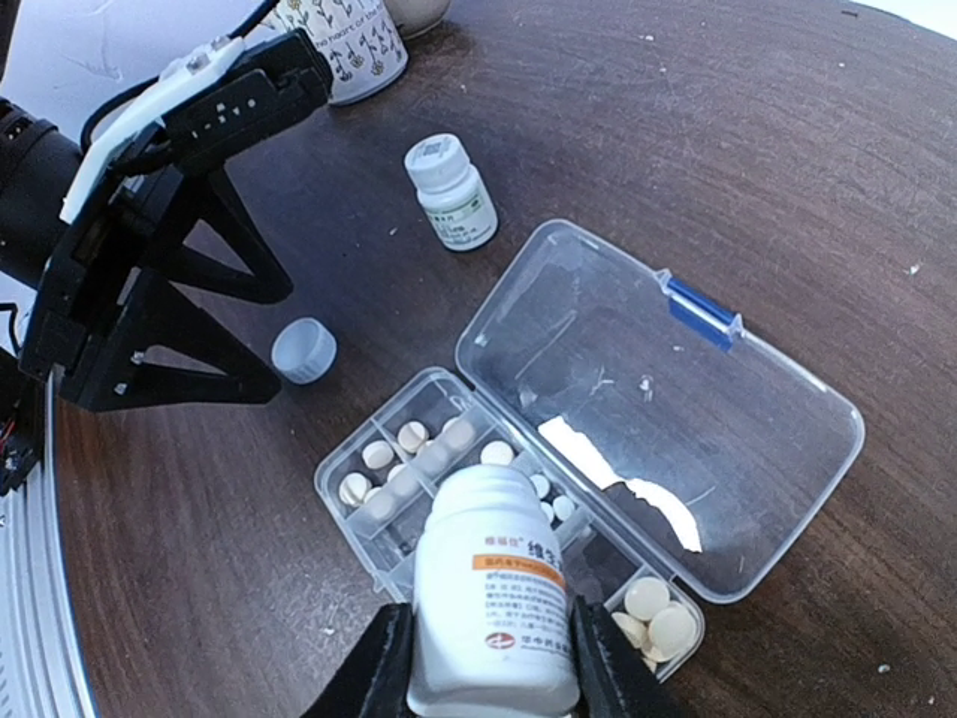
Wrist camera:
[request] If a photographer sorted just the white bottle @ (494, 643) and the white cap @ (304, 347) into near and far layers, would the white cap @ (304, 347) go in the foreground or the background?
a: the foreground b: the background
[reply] b
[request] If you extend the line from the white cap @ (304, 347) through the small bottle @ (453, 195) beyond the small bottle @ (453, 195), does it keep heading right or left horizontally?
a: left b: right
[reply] b
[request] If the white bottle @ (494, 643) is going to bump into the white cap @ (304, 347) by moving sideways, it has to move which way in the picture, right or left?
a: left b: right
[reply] a
